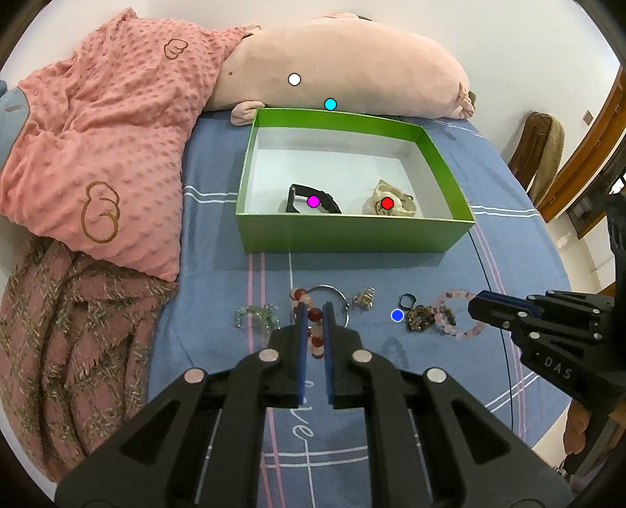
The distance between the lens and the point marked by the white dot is 36.2 centimeters.
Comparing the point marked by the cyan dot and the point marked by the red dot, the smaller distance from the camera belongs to the point marked by the red dot.
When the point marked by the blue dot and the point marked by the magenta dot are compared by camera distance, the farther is the point marked by the magenta dot.
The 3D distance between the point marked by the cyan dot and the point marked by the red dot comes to 26.2 centimeters.
